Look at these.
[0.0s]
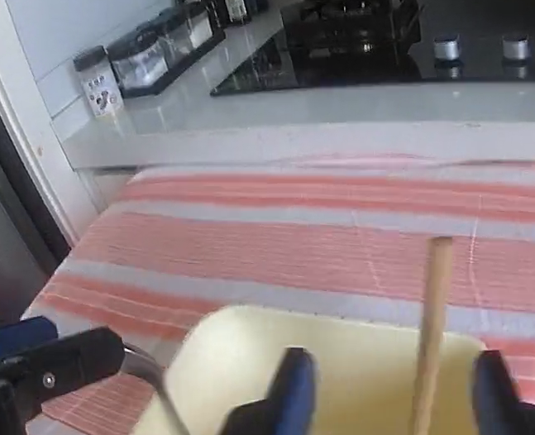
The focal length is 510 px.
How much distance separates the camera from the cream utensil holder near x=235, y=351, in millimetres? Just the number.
277
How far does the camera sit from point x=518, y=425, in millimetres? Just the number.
85
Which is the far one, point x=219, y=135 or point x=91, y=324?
point x=219, y=135
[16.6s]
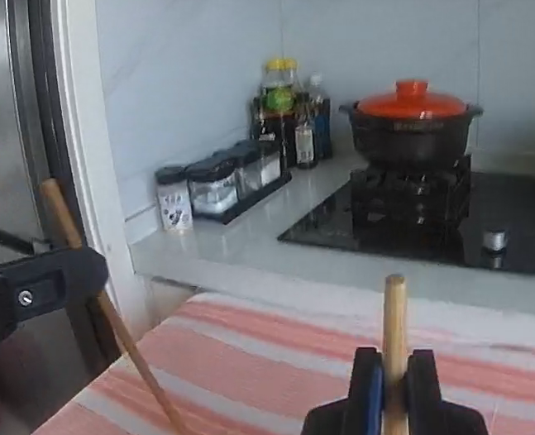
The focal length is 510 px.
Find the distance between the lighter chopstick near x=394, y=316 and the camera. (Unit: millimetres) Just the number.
127
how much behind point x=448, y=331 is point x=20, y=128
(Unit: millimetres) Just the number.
259
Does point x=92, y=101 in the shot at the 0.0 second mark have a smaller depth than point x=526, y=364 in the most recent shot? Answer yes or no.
No
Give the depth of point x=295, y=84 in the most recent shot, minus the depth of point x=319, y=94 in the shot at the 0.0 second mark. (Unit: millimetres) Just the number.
535
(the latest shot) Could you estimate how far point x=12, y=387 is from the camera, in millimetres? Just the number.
1458
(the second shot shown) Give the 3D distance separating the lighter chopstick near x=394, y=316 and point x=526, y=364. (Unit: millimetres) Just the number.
500
